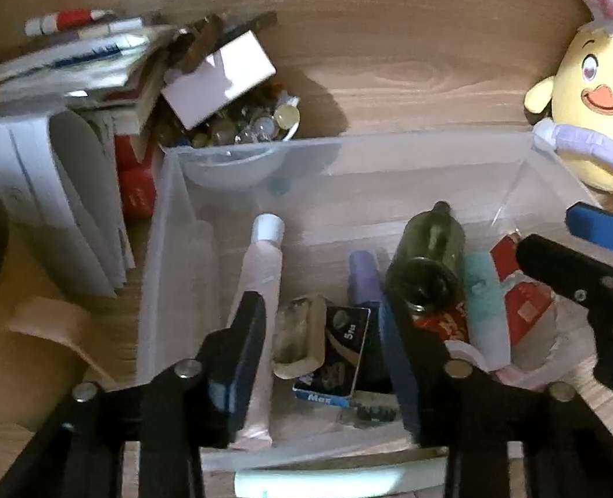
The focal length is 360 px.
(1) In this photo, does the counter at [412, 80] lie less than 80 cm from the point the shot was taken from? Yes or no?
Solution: yes
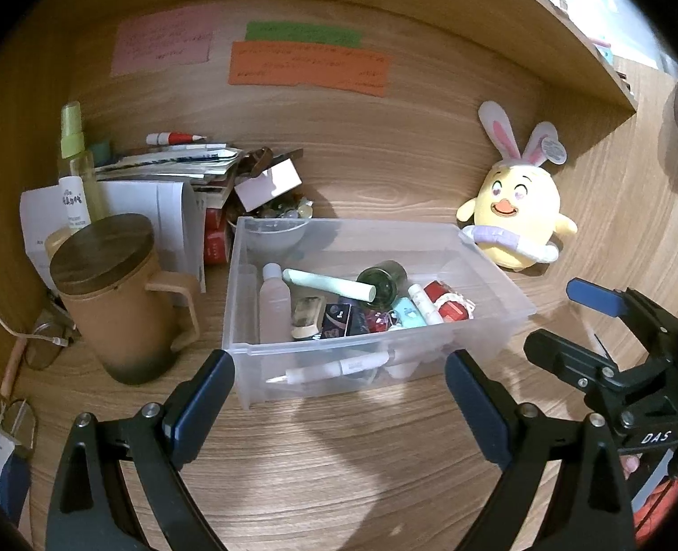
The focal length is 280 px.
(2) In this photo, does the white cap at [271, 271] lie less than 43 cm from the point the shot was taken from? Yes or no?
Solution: yes
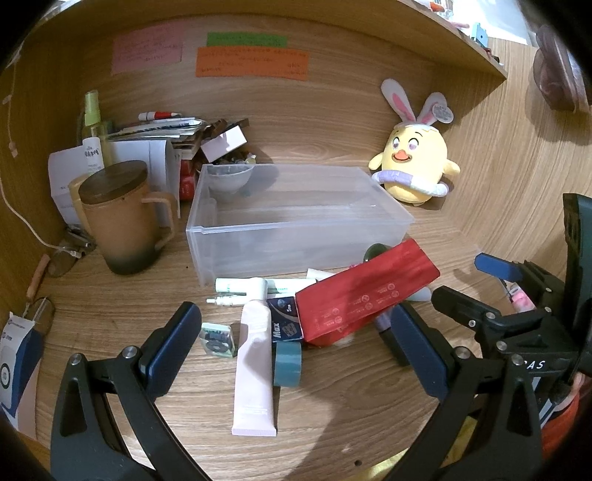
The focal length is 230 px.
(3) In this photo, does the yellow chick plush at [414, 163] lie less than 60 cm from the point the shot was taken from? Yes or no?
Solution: yes
